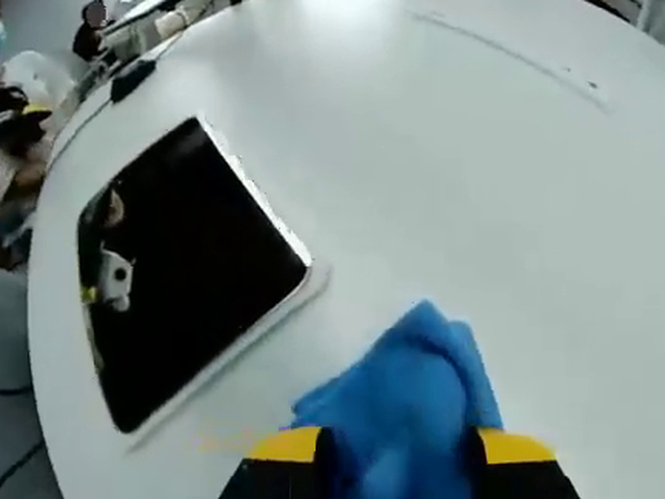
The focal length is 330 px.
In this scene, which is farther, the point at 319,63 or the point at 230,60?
the point at 230,60

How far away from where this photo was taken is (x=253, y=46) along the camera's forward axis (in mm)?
361

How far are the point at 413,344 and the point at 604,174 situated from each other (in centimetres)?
19.1

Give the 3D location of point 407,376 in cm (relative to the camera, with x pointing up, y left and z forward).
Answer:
(-4.4, -2.5, 10.5)

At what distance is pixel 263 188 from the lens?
20.6 cm

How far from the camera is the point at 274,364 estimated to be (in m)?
0.15

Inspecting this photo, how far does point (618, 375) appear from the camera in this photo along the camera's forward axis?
0.341 feet

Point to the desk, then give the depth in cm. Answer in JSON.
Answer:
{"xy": [565, 187], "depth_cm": 16.6}

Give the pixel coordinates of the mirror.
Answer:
[188, 265]

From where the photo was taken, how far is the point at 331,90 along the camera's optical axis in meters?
0.26

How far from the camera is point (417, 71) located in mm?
255

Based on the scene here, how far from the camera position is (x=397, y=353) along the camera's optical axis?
0.369 ft

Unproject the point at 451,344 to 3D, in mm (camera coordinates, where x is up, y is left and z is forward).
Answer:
(-33, -42, 106)

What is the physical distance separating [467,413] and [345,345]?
6.3 centimetres

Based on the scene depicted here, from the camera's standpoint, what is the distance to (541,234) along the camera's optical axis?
152 mm

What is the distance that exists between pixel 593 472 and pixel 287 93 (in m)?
0.34

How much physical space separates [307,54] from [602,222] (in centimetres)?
31.9

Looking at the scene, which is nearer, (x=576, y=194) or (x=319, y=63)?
(x=576, y=194)

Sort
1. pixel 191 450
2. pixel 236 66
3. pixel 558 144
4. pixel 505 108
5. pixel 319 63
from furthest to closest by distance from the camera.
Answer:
pixel 236 66, pixel 319 63, pixel 505 108, pixel 558 144, pixel 191 450

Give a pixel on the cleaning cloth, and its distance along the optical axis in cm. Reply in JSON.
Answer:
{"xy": [405, 433], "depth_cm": 9.6}
